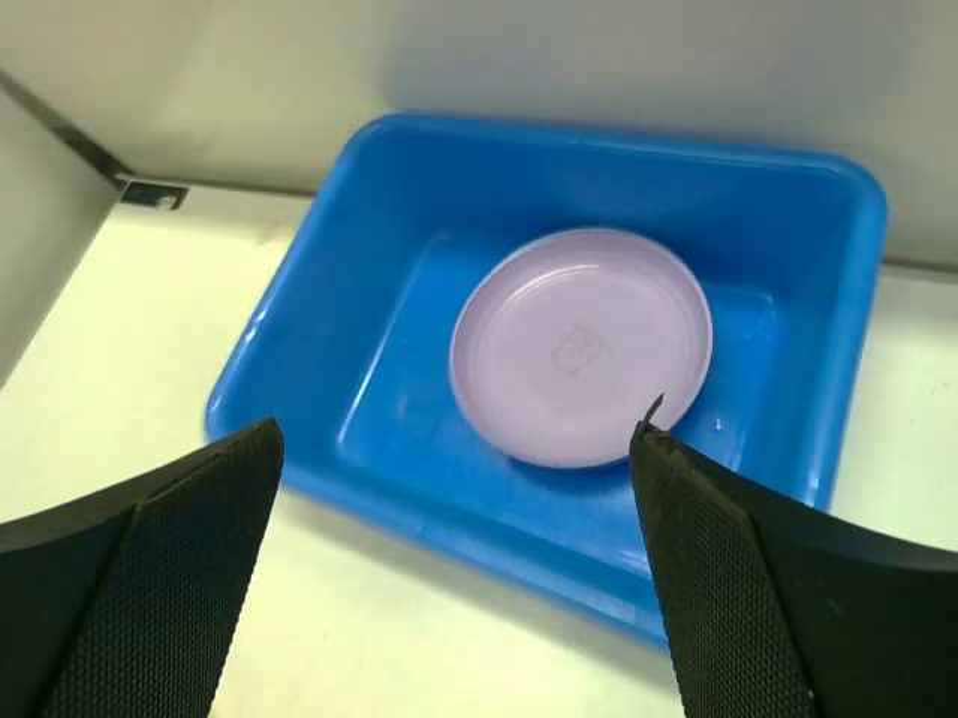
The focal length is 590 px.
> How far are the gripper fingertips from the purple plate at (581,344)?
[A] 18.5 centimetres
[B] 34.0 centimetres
B
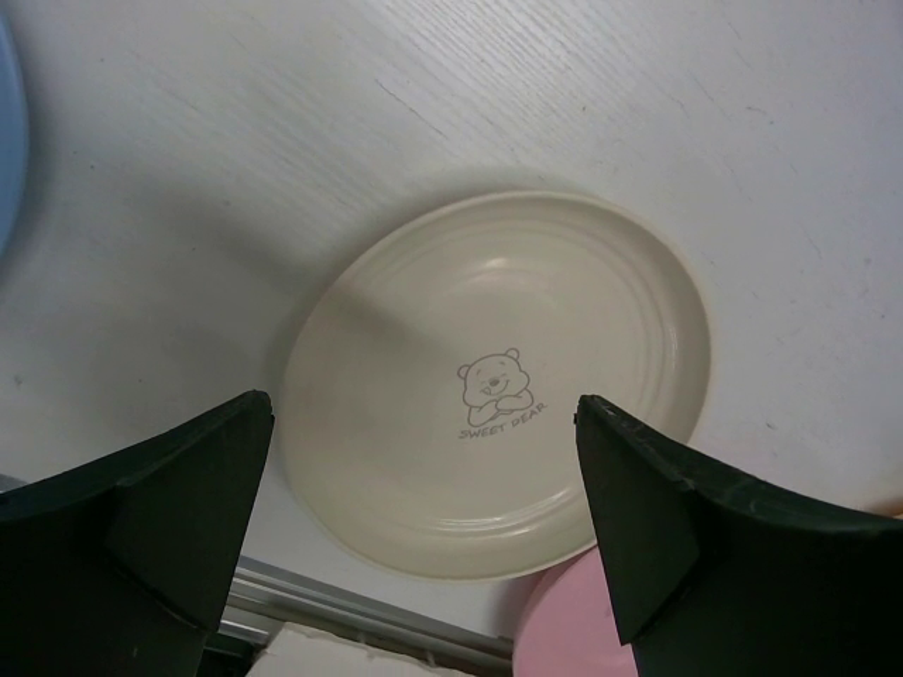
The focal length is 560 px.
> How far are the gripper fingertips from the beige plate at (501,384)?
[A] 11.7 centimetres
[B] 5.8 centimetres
A
